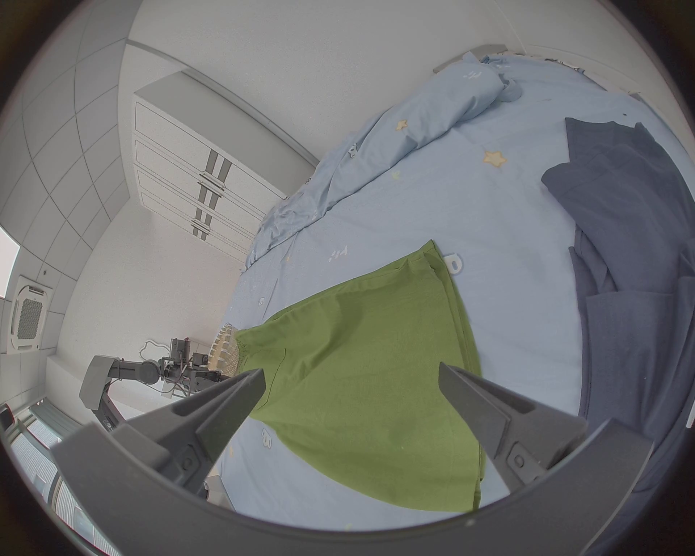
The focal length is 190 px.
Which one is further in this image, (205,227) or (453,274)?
(205,227)

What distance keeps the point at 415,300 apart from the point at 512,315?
0.342ft

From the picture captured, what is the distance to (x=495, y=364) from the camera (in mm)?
127

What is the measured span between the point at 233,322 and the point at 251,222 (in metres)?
1.116

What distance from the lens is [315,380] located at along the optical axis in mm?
222

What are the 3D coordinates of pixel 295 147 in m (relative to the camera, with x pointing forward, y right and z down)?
(1.384, -0.437, -1.130)

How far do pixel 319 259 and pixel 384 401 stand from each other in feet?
1.167

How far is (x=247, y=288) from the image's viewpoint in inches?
36.89

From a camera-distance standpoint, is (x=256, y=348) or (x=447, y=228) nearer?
(x=447, y=228)

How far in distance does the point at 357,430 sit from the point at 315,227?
1.790 ft

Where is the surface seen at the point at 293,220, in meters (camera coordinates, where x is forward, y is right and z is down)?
(0.714, -0.211, -0.232)

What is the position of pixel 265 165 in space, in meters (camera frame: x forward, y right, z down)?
(1.182, -0.589, -0.829)

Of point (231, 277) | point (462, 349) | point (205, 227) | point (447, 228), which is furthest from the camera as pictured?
point (231, 277)

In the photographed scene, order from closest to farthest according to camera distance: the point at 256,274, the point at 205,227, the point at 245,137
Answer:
the point at 256,274, the point at 245,137, the point at 205,227

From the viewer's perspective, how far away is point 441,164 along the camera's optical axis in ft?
0.962

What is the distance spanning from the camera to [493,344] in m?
0.136

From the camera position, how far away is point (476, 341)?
0.148 metres

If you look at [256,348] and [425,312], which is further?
[256,348]

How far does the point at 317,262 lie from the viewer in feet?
1.486

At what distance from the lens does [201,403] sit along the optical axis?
51 mm

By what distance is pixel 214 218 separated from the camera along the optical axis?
5.291ft

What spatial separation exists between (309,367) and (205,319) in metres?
3.616

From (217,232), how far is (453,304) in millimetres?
2359
